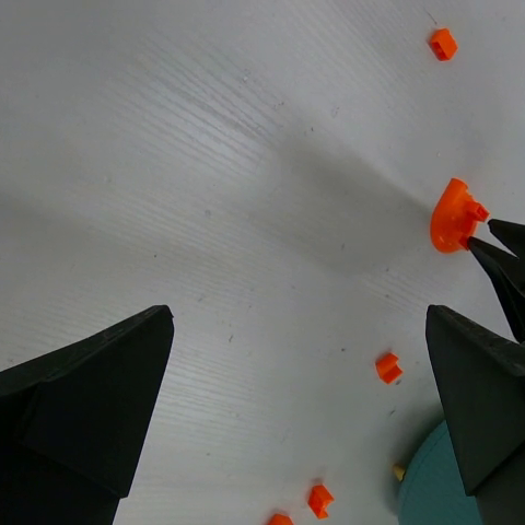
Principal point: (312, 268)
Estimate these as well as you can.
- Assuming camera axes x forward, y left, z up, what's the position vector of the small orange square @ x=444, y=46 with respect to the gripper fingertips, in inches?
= (4.3, -3.4, 6.0)
